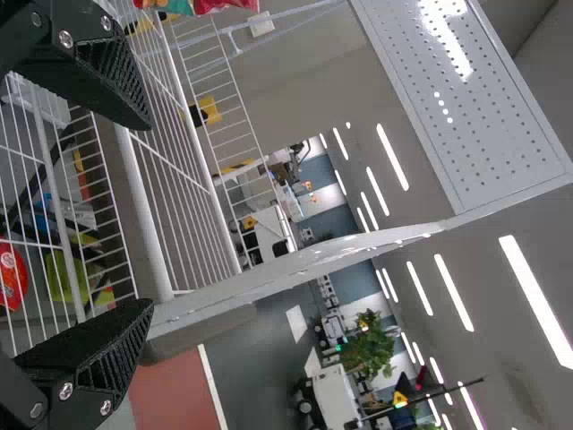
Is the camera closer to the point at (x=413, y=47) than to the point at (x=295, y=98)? Yep
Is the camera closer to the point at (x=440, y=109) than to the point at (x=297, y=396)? Yep
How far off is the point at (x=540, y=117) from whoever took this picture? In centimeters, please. Approx. 54.3 centimetres
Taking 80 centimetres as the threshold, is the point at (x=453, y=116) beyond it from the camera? Nope
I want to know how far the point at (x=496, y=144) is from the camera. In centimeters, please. Approx. 54.1 centimetres
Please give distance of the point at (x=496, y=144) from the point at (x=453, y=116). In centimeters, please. Approx. 7.8 centimetres
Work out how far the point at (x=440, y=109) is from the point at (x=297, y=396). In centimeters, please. Approx. 453.6 centimetres
